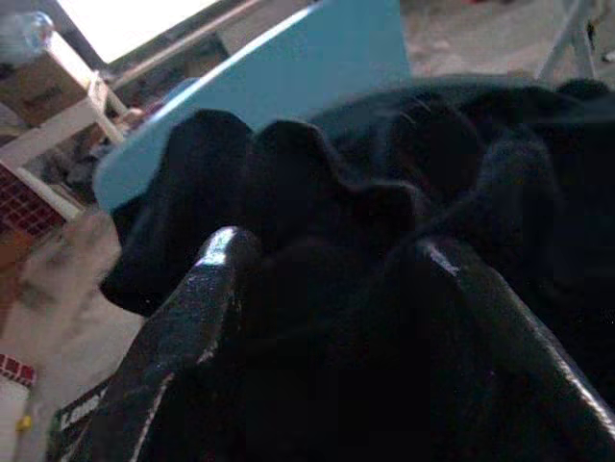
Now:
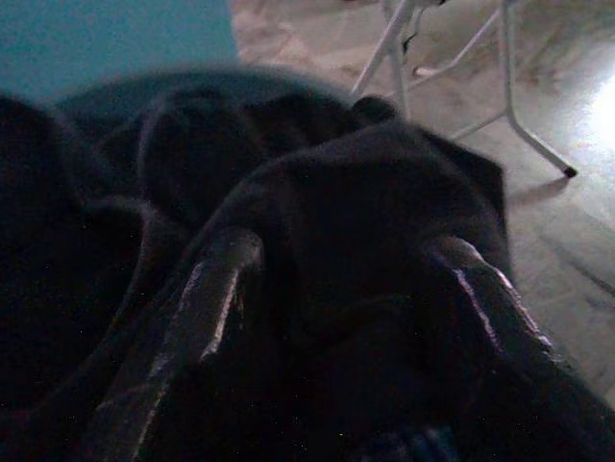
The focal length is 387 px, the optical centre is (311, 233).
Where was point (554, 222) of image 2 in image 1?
out of view
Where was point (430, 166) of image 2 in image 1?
out of view
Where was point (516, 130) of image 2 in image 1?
out of view
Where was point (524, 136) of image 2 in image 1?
out of view
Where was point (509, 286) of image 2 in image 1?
on the gripper
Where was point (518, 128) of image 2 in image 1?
out of view
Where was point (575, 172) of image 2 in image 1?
out of view
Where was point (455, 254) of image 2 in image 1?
on the gripper
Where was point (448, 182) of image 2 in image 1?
out of view
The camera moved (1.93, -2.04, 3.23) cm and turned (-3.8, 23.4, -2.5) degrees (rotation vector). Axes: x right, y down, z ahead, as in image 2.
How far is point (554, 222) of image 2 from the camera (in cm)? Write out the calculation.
In image 1: out of view, so can't triangulate
Depth ≈ 91.2 cm
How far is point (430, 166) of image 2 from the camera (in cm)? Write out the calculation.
In image 1: out of view, so can't triangulate
Depth ≈ 12.6 cm
